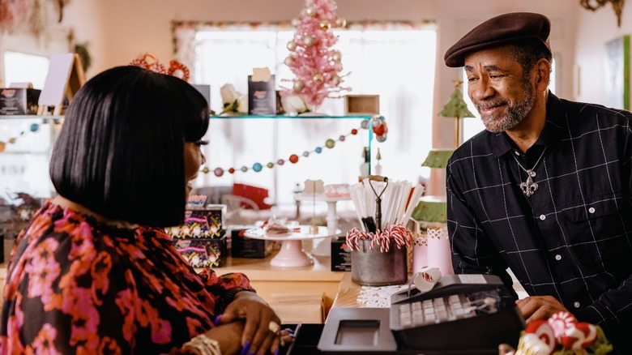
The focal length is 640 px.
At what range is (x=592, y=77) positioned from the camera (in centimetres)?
562

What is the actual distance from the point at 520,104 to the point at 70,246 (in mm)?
1095

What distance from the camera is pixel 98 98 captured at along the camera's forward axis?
3.00 feet

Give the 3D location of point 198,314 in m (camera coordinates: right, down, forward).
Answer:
(-0.19, 0.22, 1.05)

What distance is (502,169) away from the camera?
1620 millimetres

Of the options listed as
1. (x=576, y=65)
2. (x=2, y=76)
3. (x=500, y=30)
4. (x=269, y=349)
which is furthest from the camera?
(x=576, y=65)

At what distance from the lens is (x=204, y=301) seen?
1141 mm

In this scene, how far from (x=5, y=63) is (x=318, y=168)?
3.26 meters

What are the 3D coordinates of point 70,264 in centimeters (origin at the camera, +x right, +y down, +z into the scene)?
(-33, 12, 85)

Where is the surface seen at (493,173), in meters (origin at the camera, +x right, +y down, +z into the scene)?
(0.46, -0.01, 1.63)

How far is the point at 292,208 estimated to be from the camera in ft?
19.3

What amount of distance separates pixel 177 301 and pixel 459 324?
17.7 inches

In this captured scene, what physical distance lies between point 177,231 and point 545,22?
4.65ft

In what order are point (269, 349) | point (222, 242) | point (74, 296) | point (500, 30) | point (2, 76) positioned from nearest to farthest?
point (74, 296)
point (269, 349)
point (500, 30)
point (222, 242)
point (2, 76)

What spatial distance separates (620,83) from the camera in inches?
184

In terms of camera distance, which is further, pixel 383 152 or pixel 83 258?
pixel 383 152

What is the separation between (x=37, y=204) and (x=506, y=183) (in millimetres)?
1927

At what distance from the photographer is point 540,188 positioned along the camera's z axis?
5.14 ft

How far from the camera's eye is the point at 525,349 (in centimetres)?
78

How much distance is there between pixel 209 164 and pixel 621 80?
3830mm

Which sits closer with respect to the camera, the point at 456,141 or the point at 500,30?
the point at 500,30

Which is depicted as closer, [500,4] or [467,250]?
[467,250]

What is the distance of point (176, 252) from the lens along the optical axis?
1.19 meters
